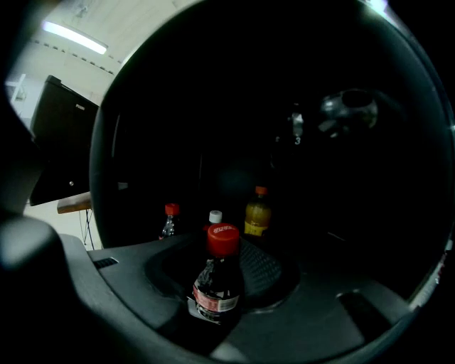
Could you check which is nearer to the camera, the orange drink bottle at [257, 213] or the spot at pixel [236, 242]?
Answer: spot at pixel [236, 242]
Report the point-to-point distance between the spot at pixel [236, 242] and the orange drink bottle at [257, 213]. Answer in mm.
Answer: 159
